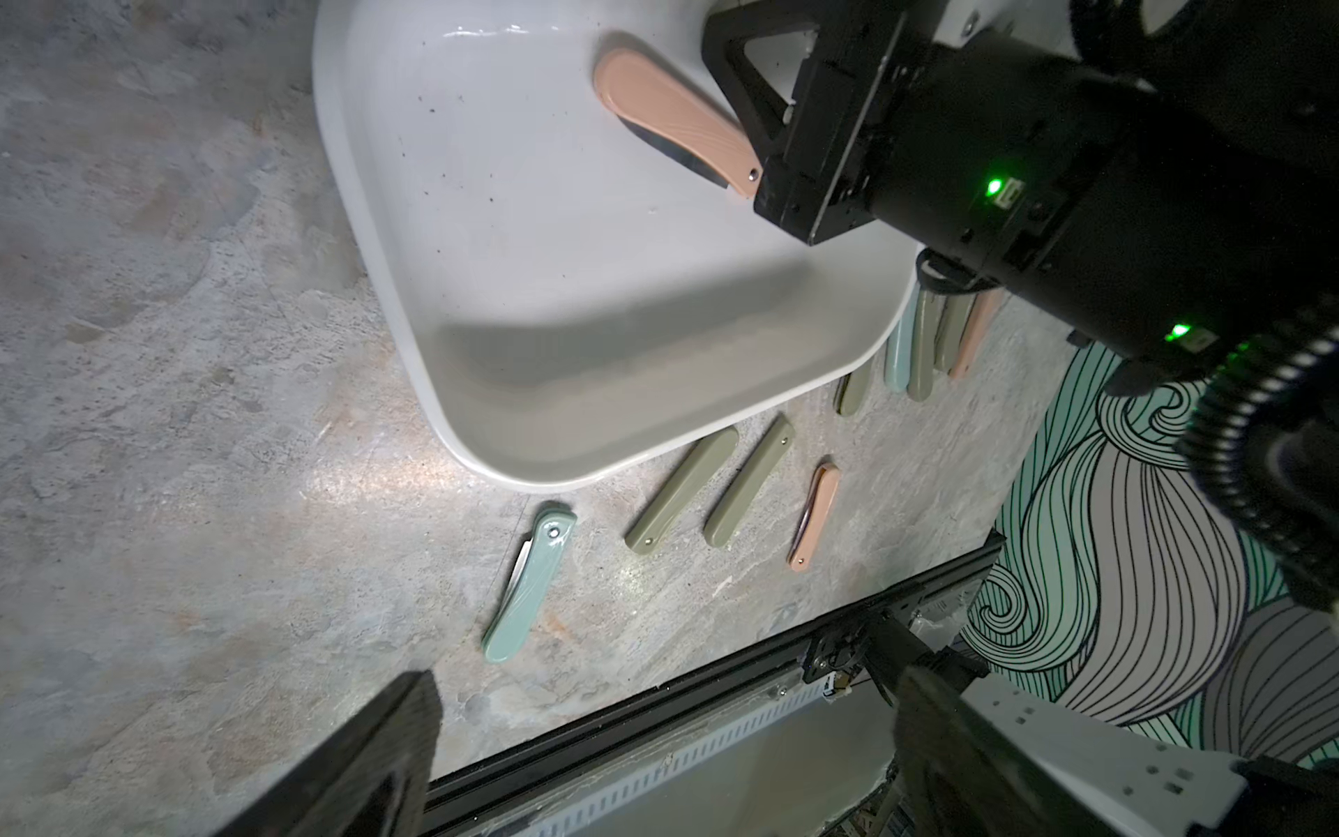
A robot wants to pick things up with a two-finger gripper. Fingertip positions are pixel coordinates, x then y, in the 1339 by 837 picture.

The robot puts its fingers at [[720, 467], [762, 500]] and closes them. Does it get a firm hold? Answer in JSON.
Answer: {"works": true}

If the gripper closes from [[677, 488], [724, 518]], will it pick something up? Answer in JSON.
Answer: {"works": false, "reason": "finger_hits_object"}

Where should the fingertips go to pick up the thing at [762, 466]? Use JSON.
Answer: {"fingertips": [[723, 466], [763, 492]]}

